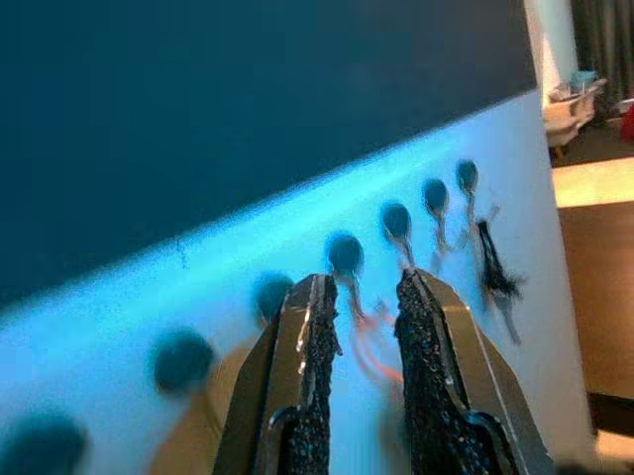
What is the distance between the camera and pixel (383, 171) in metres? The distance from the camera to pixel (383, 171) is 0.197 meters.
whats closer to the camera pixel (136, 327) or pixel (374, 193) From the camera's viewpoint, the closer of pixel (136, 327) and pixel (374, 193) is pixel (136, 327).
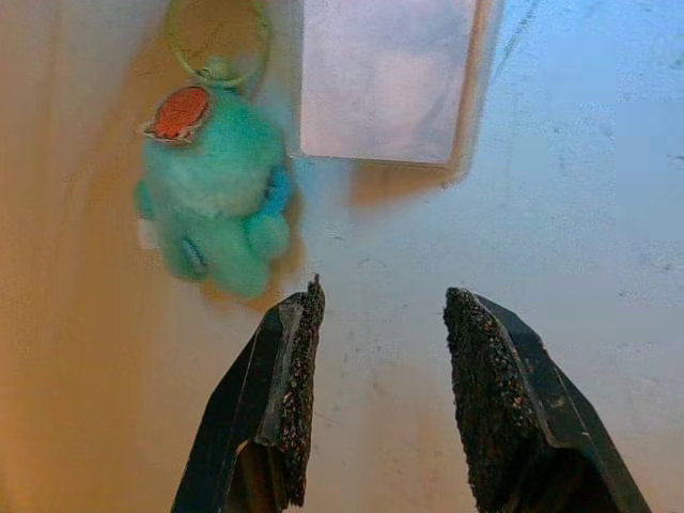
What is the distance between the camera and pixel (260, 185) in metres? The distance from the camera to pixel (260, 185) is 0.179 meters.
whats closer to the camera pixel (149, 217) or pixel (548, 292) From the camera's viewpoint, the closer of pixel (149, 217) and pixel (548, 292) is pixel (548, 292).
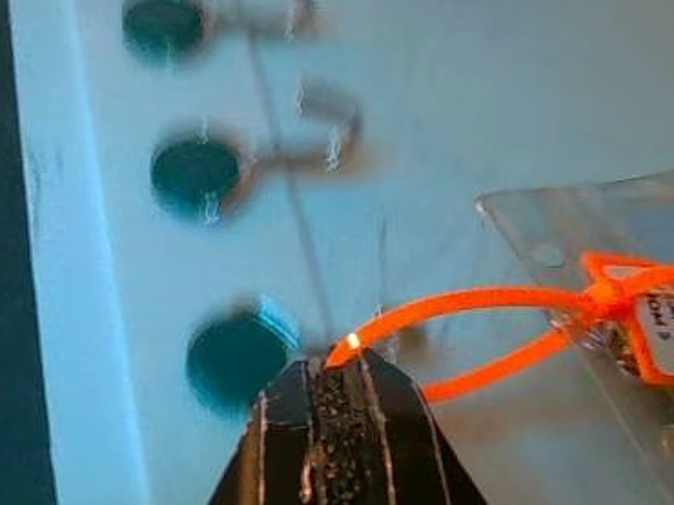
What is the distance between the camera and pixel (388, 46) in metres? The distance from the camera to pixel (388, 46) is 0.182 meters.
